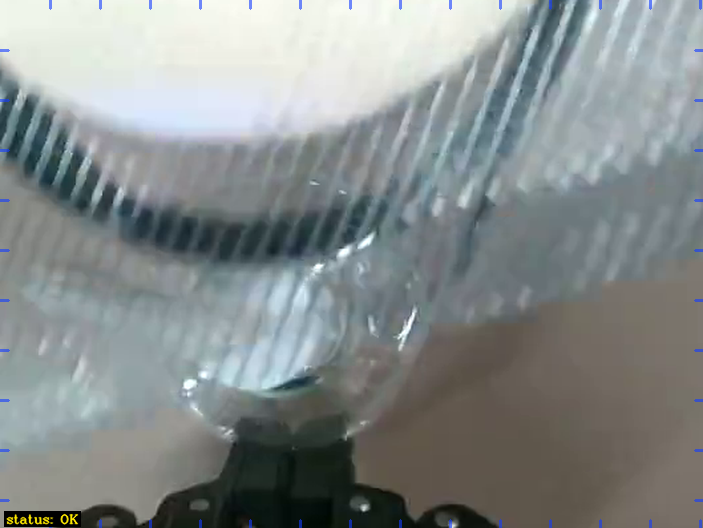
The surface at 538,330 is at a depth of 0.183 meters.
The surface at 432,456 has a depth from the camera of 0.180 meters.
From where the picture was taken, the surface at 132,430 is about 0.179 meters away.
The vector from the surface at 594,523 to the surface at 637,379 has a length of 0.053 meters.
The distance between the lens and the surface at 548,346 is 0.183 meters.
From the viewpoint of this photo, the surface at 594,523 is 0.180 meters away.
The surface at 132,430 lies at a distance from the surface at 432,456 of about 0.108 meters.
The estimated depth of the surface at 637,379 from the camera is 0.182 meters.
